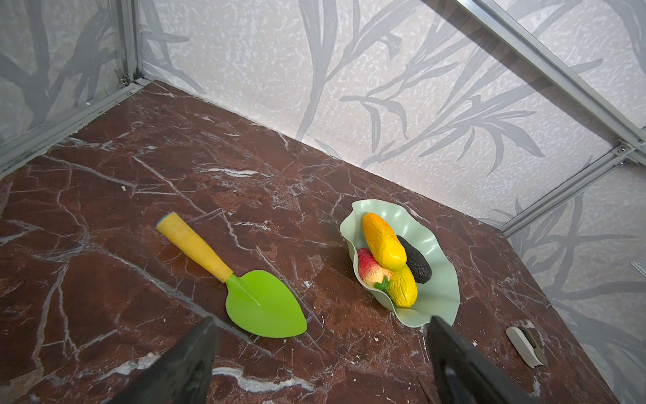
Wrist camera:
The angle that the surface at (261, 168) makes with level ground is 0 degrees.
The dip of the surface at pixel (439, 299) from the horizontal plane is 54 degrees.
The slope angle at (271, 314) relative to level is 13 degrees.
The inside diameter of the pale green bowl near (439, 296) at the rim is 204 mm.
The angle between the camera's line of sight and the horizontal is 38 degrees.
